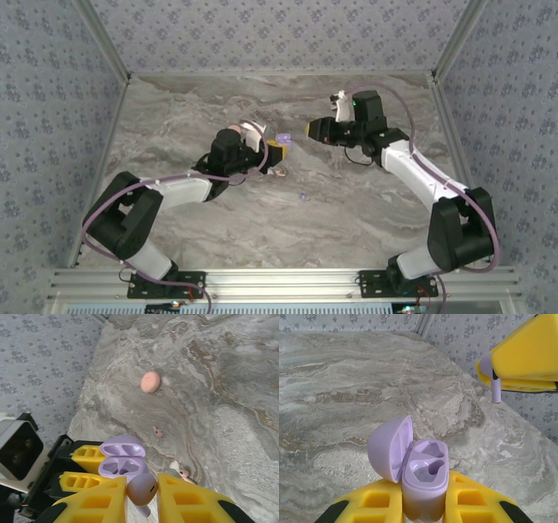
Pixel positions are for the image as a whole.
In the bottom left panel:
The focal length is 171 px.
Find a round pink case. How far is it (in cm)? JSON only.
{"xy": [150, 382], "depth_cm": 37.3}
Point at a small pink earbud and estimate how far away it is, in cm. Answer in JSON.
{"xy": [157, 431], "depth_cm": 33.0}
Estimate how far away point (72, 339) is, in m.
0.688
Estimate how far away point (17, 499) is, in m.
0.198
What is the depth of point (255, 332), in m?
0.257
